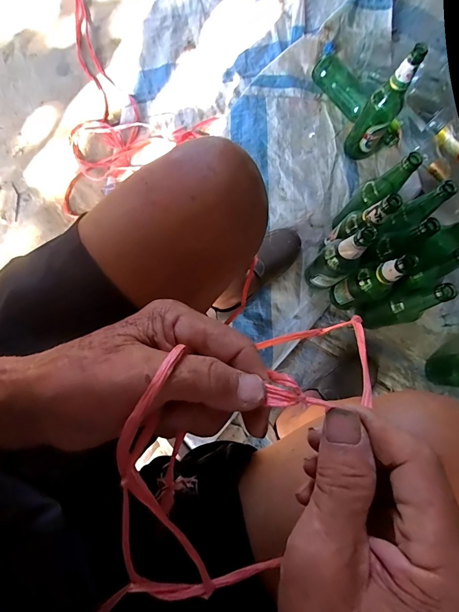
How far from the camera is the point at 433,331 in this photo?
0.790m

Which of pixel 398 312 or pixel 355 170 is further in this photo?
pixel 355 170

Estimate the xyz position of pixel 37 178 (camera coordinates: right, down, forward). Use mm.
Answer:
(-479, -318, 841)

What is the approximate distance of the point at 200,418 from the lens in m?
0.179

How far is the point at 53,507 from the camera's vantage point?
25.9 cm

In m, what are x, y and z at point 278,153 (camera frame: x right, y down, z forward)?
(0.121, -0.379, 0.837)

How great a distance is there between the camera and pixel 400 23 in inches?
37.89

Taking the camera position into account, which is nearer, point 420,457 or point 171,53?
point 420,457

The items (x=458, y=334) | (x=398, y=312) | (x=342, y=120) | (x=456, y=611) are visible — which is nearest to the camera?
(x=456, y=611)

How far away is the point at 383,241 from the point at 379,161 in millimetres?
367

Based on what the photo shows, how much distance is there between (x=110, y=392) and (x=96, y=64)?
106.9cm

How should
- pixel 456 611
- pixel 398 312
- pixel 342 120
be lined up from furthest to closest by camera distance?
pixel 342 120 > pixel 398 312 > pixel 456 611

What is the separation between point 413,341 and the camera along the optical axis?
0.787m

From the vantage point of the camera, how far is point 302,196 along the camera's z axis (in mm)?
822

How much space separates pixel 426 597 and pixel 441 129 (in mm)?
994

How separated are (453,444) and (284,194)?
0.701 m

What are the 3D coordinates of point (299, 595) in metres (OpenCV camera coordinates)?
(0.028, 0.115, 0.134)

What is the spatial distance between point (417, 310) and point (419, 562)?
53.7 cm

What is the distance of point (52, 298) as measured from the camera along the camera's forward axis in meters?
0.239

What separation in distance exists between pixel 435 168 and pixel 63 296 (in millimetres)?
913

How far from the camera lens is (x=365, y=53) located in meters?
0.875

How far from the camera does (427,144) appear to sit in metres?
0.843

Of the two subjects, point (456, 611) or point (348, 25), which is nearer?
point (456, 611)
